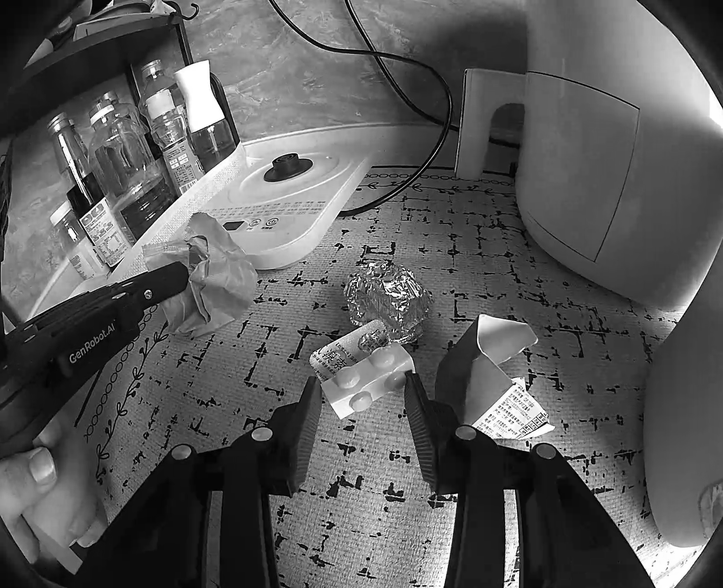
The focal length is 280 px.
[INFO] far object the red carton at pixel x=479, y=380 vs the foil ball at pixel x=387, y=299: The foil ball.
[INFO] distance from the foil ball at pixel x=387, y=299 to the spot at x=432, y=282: 0.06 m.
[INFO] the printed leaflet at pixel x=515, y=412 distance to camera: 0.10 m.
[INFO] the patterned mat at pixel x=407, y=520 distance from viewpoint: 0.09 m.
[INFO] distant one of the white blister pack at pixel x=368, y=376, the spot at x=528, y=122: The spot at x=528, y=122.
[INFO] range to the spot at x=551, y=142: 0.12 m.
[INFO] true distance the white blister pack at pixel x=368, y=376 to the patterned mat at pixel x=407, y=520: 0.07 m.
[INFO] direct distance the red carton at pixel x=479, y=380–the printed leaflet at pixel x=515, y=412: 0.03 m.
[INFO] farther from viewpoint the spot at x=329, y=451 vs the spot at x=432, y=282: The spot at x=432, y=282.
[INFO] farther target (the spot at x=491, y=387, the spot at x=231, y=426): The spot at x=231, y=426.
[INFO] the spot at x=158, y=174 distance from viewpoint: 0.24 m.
